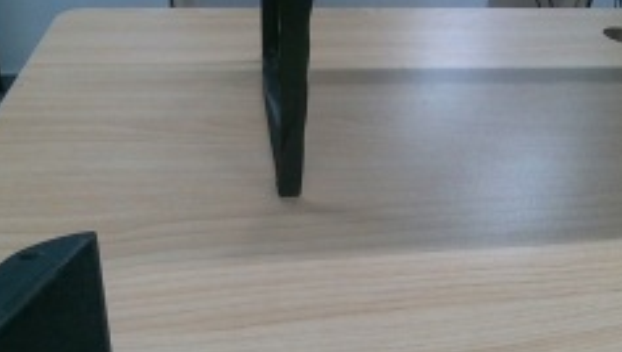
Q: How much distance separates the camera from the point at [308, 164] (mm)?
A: Depth: 330 mm.
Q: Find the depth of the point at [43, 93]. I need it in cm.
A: Roughly 39.1 cm from the viewpoint.
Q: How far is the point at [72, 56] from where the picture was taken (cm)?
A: 44.8 cm or so.
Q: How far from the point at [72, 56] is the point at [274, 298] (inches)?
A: Somewhere around 12.0 in.
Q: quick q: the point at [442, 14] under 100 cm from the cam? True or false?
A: True.
